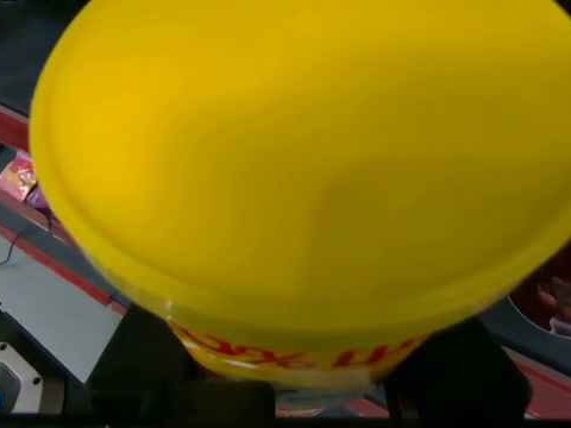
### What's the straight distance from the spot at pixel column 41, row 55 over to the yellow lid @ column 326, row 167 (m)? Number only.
0.552

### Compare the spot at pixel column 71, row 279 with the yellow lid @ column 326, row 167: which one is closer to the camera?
yellow lid @ column 326, row 167

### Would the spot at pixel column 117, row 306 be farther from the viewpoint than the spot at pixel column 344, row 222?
Yes.

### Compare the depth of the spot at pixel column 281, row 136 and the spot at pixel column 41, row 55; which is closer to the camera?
spot at pixel column 281, row 136

